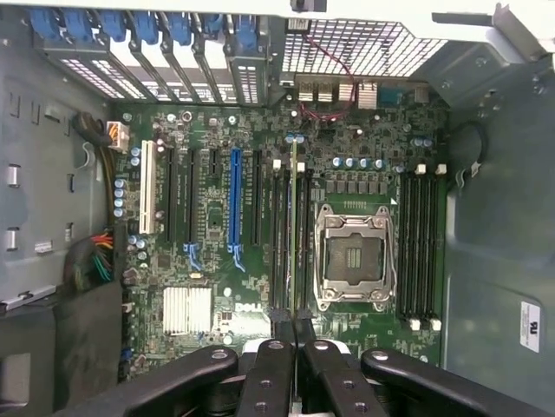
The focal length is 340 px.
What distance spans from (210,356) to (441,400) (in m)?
0.06

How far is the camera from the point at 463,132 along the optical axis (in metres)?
0.31

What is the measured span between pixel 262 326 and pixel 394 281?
13.4cm

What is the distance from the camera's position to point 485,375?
10.63 inches

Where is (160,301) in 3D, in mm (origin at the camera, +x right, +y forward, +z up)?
(-112, 327, -86)

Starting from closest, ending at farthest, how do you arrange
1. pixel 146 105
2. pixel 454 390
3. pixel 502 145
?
pixel 454 390 → pixel 502 145 → pixel 146 105

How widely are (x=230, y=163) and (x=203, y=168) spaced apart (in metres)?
0.03

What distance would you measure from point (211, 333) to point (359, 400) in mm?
276

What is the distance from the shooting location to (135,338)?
0.33 meters

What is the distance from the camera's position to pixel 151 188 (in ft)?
1.03

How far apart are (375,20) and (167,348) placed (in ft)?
1.05

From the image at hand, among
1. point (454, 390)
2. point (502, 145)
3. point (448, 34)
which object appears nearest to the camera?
point (454, 390)

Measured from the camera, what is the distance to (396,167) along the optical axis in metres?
0.33

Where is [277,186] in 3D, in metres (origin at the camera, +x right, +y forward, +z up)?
(0.001, 0.330, 0.025)

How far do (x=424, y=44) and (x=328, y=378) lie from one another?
237mm

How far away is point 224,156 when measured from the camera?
32.8cm

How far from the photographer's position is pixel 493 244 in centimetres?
26.5

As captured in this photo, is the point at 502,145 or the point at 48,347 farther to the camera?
the point at 502,145

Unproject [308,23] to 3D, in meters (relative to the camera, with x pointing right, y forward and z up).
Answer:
(0.018, 0.191, 0.107)

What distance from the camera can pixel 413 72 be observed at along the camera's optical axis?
28.6 centimetres

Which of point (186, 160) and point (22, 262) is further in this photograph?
point (186, 160)

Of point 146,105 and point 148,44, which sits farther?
point 146,105

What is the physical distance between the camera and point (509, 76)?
21.7 cm
